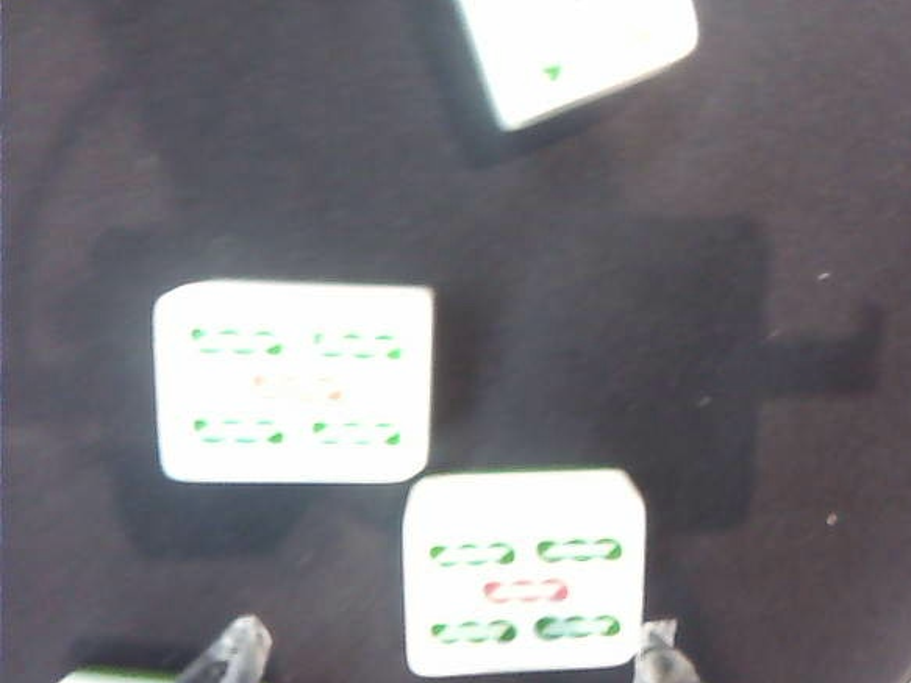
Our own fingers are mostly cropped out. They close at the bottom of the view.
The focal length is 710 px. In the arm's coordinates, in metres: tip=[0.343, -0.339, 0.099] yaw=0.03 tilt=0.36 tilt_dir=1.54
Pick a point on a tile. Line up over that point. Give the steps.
Tile: pixel (524, 572)
Where the gripper would land: (459, 550)
Gap right in the picture ≈ 0.013 m
Gap up in the picture ≈ -0.004 m
Picture right, in the arm's axes = (cos(yaw), sin(yaw)) = (cos(0.03), sin(0.03)) = (1.000, 0.030)
Picture up, in the arm's axes = (-sin(yaw), cos(yaw)) = (-0.030, 1.000)
Move = gap right × picture right + gap up × picture up = 0.013 × (1.000, 0.030) + (-0.004) × (-0.030, 1.000) = (0.013, -0.004) m
Target = tip + move = (0.343, -0.339) + (0.013, -0.004) = (0.356, -0.343) m
Distance to move = √(0.013² + (-0.004)²) = 0.014 m
Already lined up (within 0.02 m)? 0.014 < 0.02, so yes
